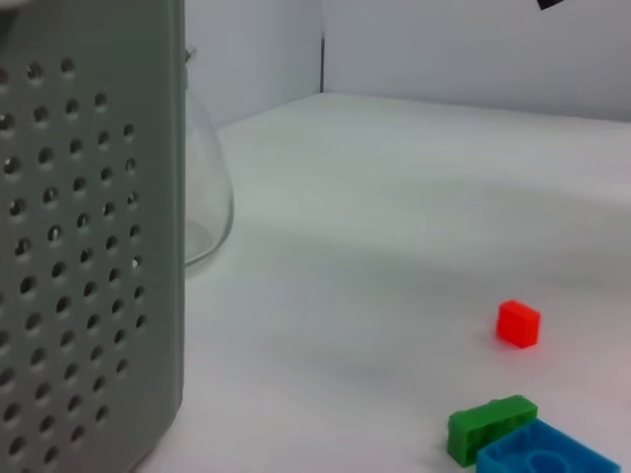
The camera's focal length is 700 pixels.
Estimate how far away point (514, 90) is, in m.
0.765
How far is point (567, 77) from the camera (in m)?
0.737
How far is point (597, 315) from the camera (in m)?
0.340
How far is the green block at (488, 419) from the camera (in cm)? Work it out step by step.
Physical size ≈ 3.3 cm
Edges: (448, 449), (521, 396)
Size in pixels = √((521 − 448)² + (449 − 396)²) = 90 px
Depth = focal length × physical size / size in pixels = 700 × 3.3 / 90 = 25.7 cm
